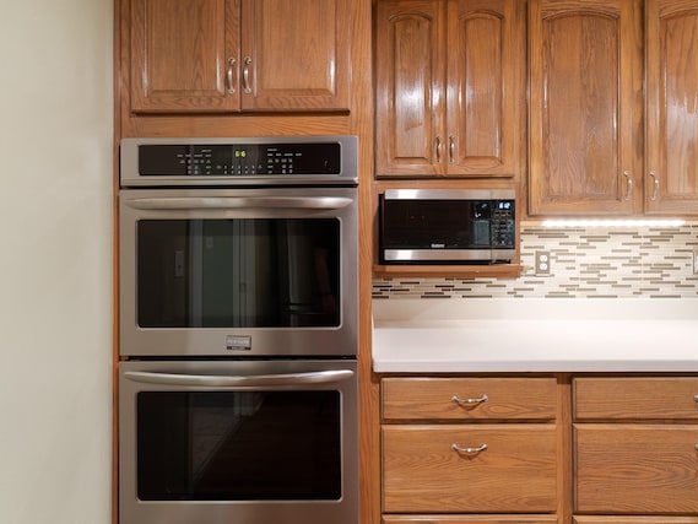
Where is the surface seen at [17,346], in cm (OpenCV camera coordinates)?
(-71, 18, 104)

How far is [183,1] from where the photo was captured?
4.88 ft

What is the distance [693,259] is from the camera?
2.08 metres

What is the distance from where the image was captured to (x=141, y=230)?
1463 millimetres

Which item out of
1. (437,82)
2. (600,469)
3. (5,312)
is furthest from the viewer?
(437,82)

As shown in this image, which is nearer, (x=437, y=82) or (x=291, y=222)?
(x=291, y=222)

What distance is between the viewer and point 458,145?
5.91 ft

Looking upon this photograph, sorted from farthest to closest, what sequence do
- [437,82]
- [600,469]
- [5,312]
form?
[437,82], [600,469], [5,312]

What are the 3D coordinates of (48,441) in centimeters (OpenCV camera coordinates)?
(-71, 43, 115)

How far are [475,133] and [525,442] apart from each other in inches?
42.7

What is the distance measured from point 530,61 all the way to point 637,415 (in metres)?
1.28

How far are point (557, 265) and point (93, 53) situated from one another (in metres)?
1.89

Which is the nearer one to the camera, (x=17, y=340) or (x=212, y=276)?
(x=17, y=340)

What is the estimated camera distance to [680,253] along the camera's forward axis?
2.09 metres

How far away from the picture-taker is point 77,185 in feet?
4.18

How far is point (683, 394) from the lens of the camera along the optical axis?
4.71 ft

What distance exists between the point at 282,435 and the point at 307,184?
761 millimetres

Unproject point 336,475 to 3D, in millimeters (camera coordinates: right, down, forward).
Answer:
(-37, 646, 1459)

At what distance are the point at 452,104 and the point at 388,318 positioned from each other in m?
0.91

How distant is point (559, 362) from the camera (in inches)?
56.6

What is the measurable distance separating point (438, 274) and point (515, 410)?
1.81ft

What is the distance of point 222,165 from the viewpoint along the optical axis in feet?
4.79
